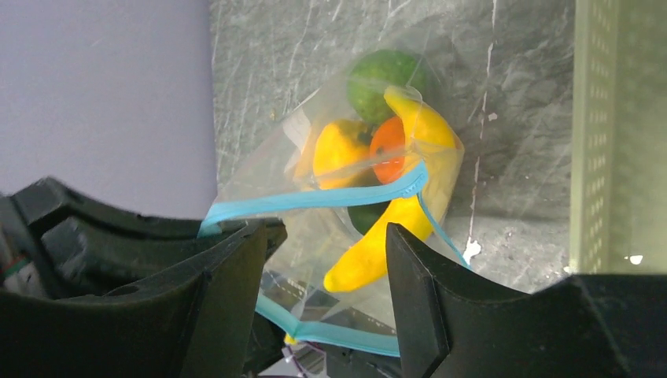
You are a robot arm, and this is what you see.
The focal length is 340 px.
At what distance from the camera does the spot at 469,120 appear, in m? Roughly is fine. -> Approx. 0.32m
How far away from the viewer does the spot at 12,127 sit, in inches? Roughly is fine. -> Approx. 18in
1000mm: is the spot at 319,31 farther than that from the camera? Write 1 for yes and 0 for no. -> 0
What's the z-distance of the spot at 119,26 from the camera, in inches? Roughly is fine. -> Approx. 21in
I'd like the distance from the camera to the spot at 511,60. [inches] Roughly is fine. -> Approx. 11in
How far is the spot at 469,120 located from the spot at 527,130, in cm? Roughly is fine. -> Approx. 5cm
